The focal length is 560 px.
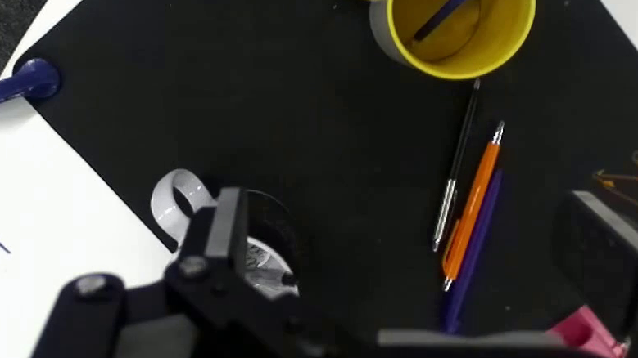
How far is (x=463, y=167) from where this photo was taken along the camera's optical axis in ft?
1.426

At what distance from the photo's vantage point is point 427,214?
1.457 ft

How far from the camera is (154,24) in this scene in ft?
1.325

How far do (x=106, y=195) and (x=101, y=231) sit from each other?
31mm

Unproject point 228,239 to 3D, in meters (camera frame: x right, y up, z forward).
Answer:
(-0.021, -0.013, 0.127)

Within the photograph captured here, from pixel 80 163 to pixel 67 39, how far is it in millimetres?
97

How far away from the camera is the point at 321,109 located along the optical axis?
42.2 cm

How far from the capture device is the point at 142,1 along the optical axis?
400mm

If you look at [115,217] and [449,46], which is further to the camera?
[115,217]

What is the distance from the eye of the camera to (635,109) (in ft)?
1.397

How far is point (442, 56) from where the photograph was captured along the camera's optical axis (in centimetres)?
40.5

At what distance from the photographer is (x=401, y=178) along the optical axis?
17.19 inches

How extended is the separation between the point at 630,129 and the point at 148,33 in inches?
14.40

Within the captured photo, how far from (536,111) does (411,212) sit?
0.119 m

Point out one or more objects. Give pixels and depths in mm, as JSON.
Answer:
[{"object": "black mat", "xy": [263, 52], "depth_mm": 411}]

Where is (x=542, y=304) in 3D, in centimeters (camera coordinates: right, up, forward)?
(17.7, -9.9, 46.4)

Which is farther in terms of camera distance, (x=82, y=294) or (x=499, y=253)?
(x=499, y=253)

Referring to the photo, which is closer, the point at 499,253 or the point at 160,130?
the point at 160,130
